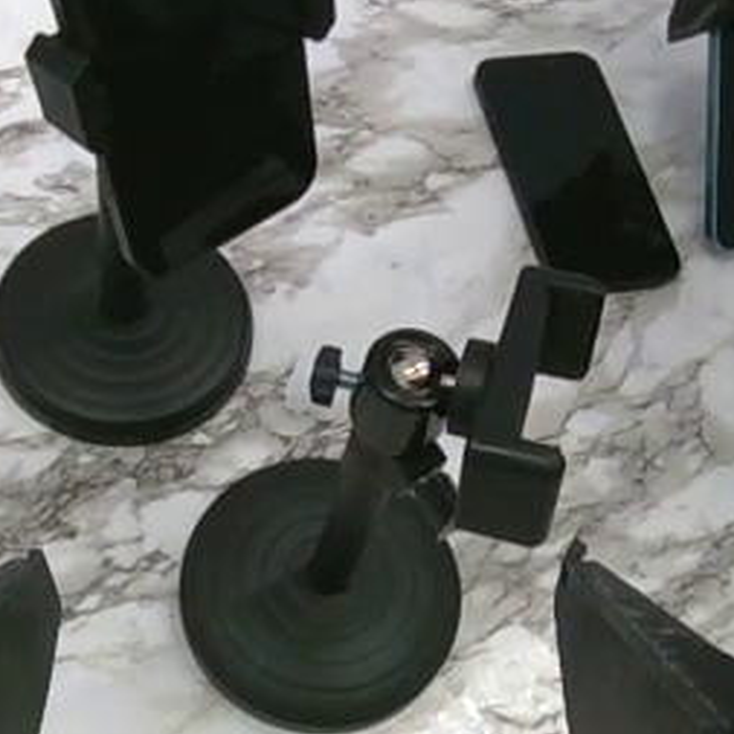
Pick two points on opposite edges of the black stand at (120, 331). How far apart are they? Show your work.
Real size ≈ 11.0 cm
Edges: (14, 259), (224, 401)
Apparent size = √((224 - 14)² + (401 - 259)²) = 254 px
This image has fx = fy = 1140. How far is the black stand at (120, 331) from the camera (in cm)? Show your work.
Depth = focal length · real size / apparent size = 1140 · 11.0 / 254 = 49.4 cm
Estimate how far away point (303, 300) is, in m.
0.523
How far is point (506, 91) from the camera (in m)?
0.594
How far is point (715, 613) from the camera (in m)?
0.485
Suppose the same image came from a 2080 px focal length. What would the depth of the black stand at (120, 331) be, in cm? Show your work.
Depth = focal length · real size / apparent size = 2080 · 11.0 / 254 = 90.1 cm
